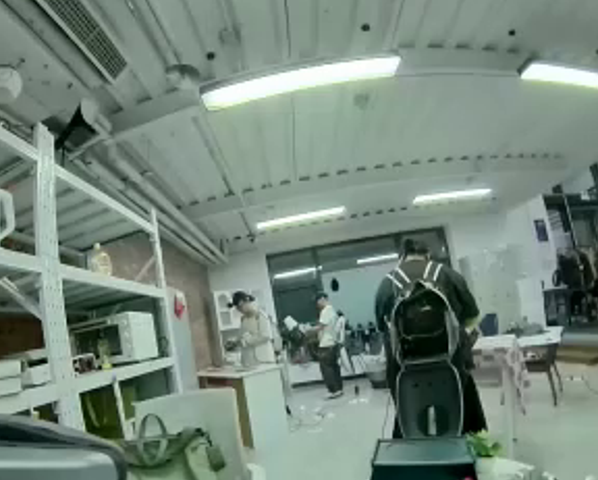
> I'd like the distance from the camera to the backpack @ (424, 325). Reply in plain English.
It's about 154 cm away.
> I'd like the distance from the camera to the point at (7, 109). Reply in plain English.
It's about 136 cm away.
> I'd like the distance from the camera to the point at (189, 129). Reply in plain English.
It's about 271 cm away.
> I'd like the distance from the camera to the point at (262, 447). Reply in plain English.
It's about 239 cm away.
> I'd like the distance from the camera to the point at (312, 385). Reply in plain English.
It's about 453 cm away.
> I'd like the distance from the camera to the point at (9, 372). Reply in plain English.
It's about 53 cm away.
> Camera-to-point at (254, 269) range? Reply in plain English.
That's 498 cm.
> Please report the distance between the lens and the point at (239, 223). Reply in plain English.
479 cm from the camera.
